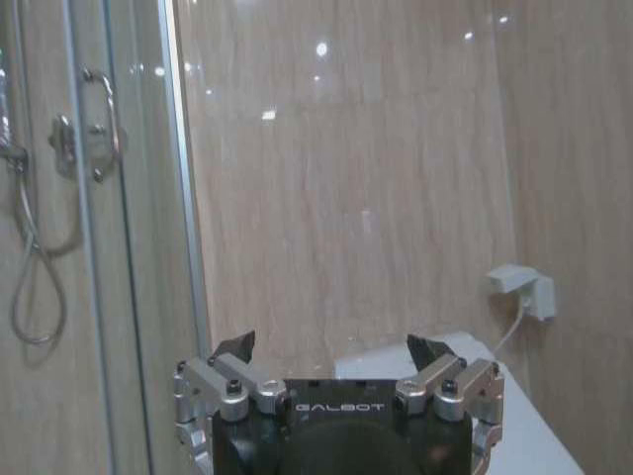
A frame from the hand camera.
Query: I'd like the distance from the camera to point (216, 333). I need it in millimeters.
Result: 1008 mm
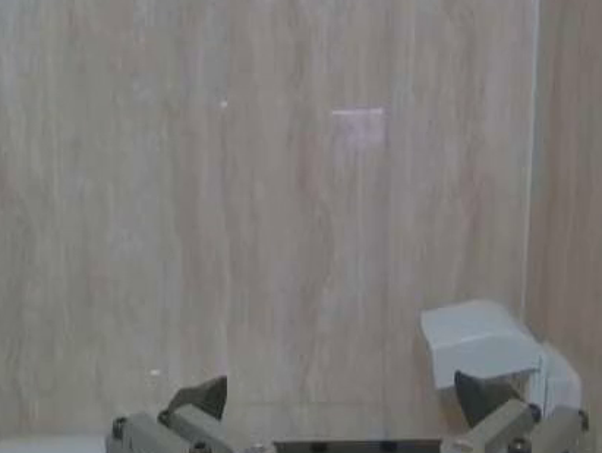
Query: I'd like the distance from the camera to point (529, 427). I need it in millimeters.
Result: 152 mm
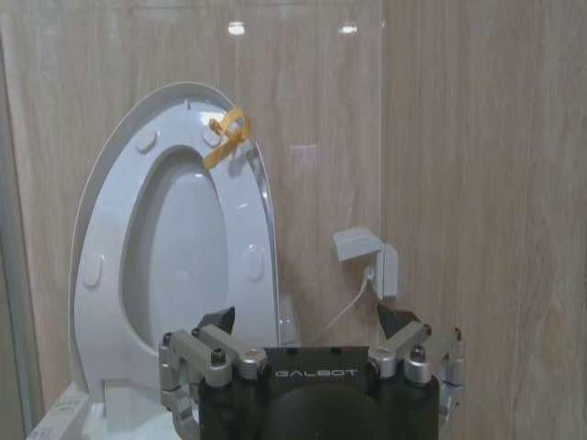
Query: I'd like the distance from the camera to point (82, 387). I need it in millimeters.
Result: 562 mm
